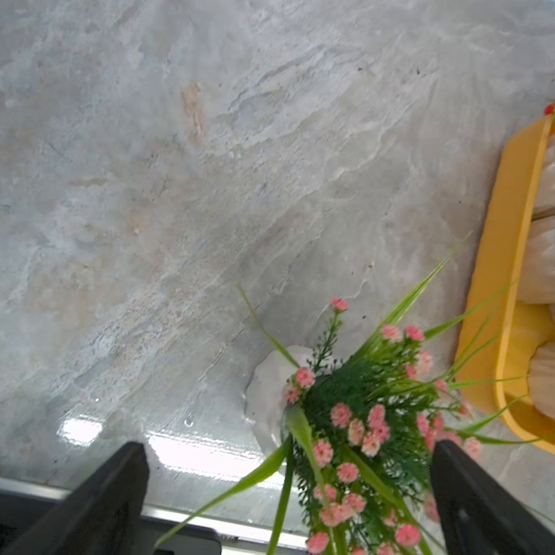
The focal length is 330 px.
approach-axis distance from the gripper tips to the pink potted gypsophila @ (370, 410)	5.3 cm
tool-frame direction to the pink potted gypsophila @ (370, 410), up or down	Down
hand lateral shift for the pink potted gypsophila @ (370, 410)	Right: 4.0 cm
